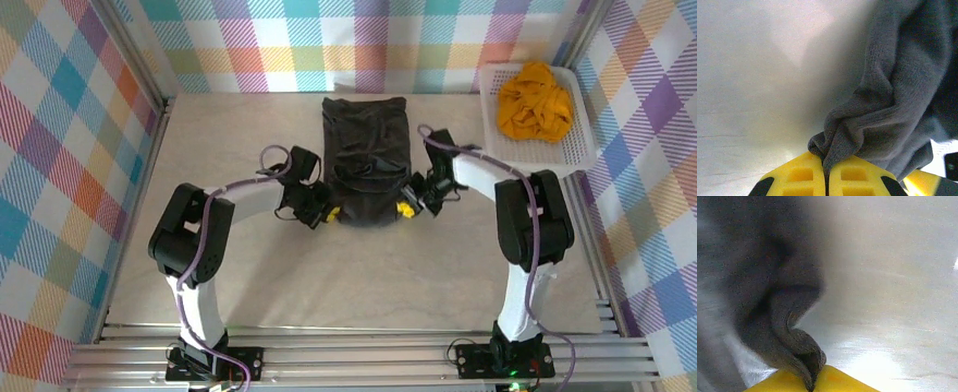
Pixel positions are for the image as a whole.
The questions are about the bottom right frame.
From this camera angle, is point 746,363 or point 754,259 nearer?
point 754,259

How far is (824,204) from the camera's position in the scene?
0.067 meters

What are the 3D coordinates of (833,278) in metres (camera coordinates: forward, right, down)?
(0.086, 0.002, -0.006)

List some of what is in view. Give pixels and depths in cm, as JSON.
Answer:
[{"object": "grey shirt", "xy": [708, 265], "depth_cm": 8.2}]

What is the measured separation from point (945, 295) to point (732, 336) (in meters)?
0.088

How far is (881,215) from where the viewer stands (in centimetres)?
6.4

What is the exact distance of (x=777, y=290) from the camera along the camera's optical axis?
8.6 centimetres

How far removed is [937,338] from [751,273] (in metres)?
0.071

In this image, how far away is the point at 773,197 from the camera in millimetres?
66

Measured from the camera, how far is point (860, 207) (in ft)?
0.211

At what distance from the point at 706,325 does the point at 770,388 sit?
0.184 feet

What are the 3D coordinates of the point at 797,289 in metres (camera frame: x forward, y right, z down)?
(0.085, -0.011, -0.002)

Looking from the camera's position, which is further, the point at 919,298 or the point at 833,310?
the point at 833,310

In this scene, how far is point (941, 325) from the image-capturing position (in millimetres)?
83

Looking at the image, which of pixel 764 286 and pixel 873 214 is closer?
pixel 873 214

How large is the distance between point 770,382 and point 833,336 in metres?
0.044

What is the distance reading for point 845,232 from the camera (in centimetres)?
7.1

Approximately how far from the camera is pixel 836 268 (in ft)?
0.271
